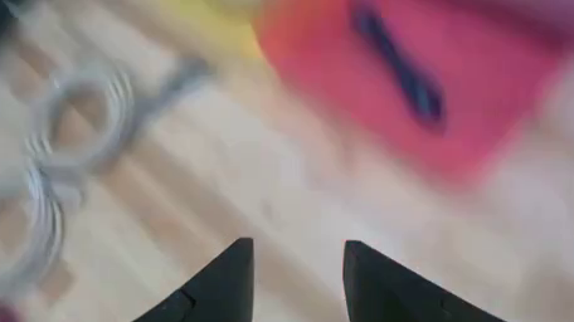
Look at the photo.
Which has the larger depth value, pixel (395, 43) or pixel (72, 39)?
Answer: pixel (72, 39)
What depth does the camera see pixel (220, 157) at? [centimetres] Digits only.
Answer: 44.9
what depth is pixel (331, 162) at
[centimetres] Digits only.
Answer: 42.0
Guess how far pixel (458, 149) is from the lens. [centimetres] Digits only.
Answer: 39.6
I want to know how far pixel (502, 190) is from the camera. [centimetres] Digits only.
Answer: 37.4
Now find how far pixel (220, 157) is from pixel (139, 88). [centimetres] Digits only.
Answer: 15.4
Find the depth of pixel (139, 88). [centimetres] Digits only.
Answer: 51.0
